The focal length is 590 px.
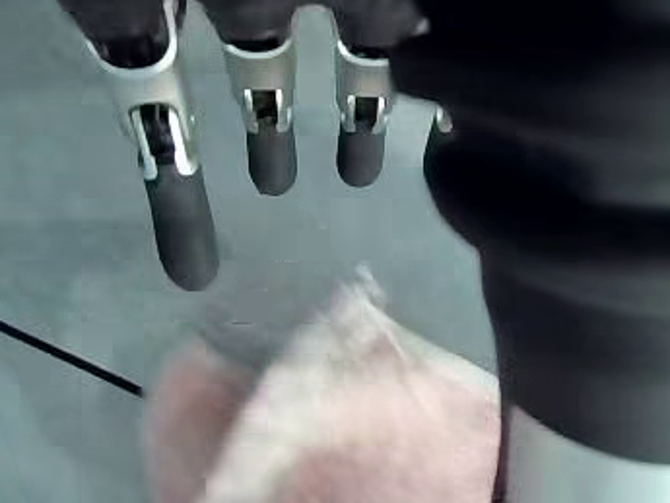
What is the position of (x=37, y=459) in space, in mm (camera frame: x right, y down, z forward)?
(-133, 93, 266)

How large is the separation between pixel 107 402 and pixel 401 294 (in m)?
0.138

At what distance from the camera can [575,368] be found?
0.204ft

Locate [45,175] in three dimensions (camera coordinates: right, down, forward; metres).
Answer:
(-0.133, -0.034, 0.273)

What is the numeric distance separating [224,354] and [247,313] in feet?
0.064

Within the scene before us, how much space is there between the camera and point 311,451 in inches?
8.79

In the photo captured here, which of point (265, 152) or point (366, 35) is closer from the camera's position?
point (366, 35)

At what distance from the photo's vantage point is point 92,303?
262 millimetres

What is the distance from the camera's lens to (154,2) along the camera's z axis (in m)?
0.091

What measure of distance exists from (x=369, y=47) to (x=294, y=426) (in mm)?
152

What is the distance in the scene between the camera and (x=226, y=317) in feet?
0.794

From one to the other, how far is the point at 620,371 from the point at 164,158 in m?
0.115

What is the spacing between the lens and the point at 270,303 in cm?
23.6

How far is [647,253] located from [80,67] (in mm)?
275

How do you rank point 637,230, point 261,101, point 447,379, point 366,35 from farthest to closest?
1. point 447,379
2. point 261,101
3. point 366,35
4. point 637,230

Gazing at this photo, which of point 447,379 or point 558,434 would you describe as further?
point 447,379

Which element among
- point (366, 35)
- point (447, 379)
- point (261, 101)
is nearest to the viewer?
point (366, 35)

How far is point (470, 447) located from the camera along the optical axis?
8.11 inches

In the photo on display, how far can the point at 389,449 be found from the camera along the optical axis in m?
0.214

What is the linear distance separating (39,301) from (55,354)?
0.025 metres

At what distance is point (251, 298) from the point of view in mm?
239

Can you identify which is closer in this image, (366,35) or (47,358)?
(366,35)

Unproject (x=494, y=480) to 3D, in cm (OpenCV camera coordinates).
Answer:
(5.5, 8.0, 20.3)
